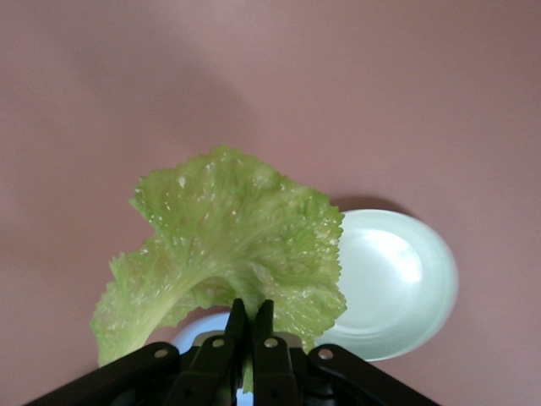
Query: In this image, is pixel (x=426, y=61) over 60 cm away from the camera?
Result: no
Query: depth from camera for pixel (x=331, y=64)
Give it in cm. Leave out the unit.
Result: 33.9
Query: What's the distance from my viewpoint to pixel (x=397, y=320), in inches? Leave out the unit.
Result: 15.8
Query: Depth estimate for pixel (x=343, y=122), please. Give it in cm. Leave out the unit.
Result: 35.4
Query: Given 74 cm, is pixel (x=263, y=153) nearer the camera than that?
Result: yes
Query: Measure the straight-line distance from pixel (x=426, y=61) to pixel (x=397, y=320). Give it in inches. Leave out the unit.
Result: 11.7
